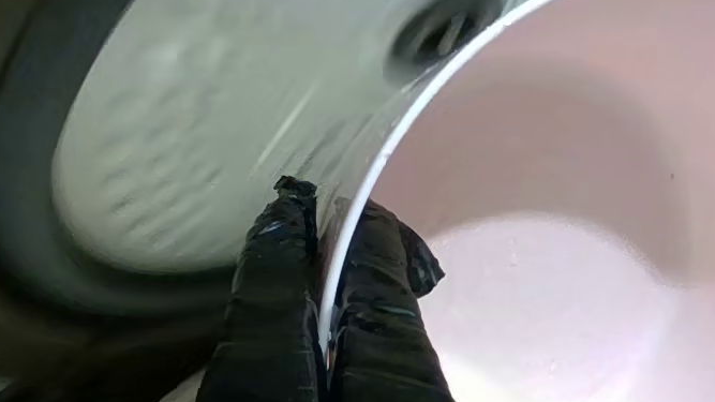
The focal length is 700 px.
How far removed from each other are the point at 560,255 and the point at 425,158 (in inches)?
1.97

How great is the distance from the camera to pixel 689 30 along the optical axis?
0.550 feet

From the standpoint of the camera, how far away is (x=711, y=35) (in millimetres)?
168

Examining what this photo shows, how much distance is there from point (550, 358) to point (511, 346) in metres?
0.01

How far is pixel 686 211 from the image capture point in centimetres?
20.0

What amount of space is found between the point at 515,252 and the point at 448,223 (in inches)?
0.84

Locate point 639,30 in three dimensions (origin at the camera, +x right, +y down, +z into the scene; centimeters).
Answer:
(6.1, -3.7, 16.8)

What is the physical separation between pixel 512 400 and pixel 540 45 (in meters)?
0.09

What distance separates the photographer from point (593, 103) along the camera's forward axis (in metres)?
0.18

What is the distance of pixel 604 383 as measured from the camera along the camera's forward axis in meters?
0.20

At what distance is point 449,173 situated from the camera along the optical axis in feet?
0.59

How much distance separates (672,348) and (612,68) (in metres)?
0.08

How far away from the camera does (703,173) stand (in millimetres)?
195

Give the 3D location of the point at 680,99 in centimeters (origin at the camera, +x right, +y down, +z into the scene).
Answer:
(7.6, -2.4, 18.4)

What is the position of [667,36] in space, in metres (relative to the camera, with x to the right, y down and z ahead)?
(0.067, -0.035, 0.170)

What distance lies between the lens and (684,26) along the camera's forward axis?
16.6 cm

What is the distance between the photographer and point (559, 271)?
19.6cm

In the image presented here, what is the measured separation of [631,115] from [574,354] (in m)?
0.07
